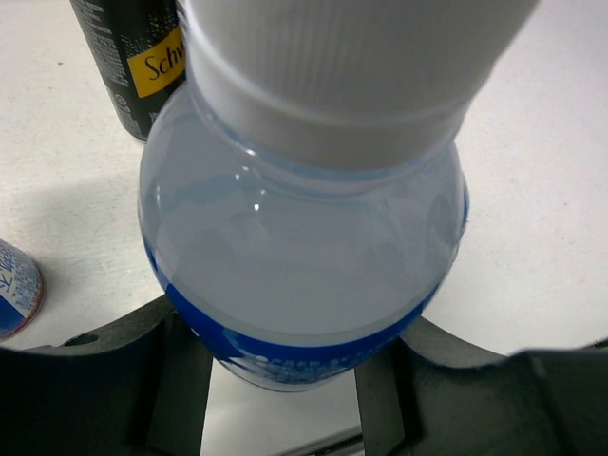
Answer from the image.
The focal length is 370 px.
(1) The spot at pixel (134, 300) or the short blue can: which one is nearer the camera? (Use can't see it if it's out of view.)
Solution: short blue can
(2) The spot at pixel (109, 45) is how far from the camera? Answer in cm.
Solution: 17.4
